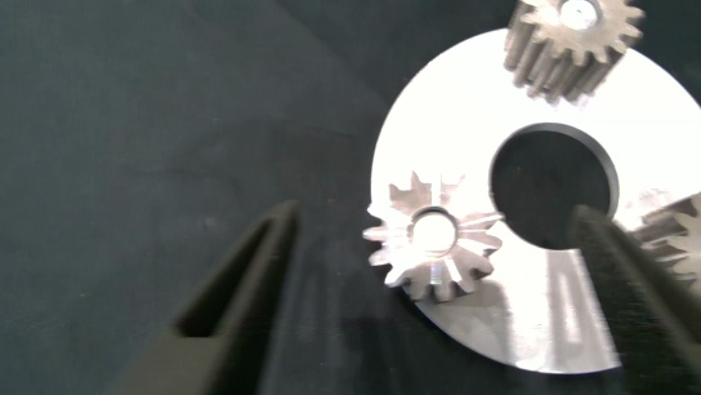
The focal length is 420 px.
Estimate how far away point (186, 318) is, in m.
0.080
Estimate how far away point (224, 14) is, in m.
0.187
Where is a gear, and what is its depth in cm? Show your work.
Position in the image: (574, 34)
Opposite edges: (507, 49), (626, 49)
Size in the image = 626 - 507 = 119 px
Actual size ≈ 4.3 cm
Distance from the camera = focal length · actual size / size in the image = 420 · 4.3 / 119 = 15.2 cm
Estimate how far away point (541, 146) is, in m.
0.175
